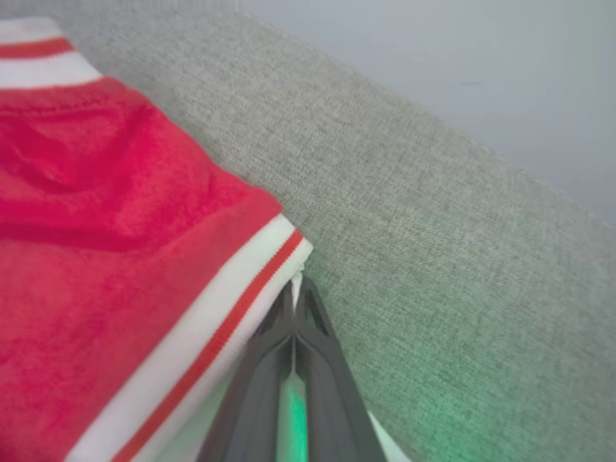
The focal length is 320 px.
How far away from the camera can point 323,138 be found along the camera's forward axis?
0.123 meters

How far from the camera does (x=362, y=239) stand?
0.365 feet

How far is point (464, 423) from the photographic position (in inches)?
3.73

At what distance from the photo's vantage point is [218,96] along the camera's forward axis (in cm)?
12.3

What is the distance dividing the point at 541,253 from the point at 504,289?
0.024m

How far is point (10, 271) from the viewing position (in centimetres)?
8.2

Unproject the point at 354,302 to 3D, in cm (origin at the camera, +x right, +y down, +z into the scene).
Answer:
(1.4, 2.3, 10.1)

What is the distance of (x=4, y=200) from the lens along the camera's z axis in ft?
0.286

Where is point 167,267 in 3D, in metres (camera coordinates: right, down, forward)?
(-0.040, 0.011, 0.089)

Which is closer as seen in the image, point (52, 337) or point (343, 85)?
point (52, 337)

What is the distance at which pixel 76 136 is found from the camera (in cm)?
9.7

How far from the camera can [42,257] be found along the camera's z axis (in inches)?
3.35

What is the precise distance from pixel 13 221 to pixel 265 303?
7.9cm

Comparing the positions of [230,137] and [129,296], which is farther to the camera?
[230,137]

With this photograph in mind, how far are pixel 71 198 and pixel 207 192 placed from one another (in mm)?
41

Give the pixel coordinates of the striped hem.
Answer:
(213,346)

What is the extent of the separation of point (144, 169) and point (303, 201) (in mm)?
52
